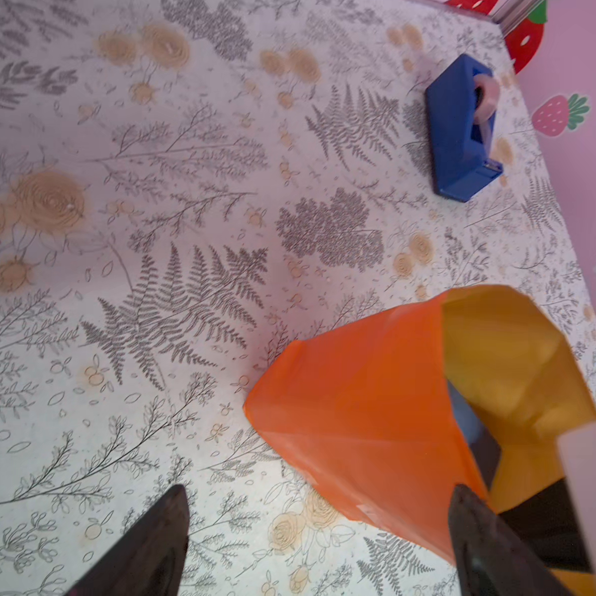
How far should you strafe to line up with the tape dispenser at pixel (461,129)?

170 mm to the right

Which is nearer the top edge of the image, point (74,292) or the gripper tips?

point (74,292)

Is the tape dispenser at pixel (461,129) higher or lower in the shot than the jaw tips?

higher

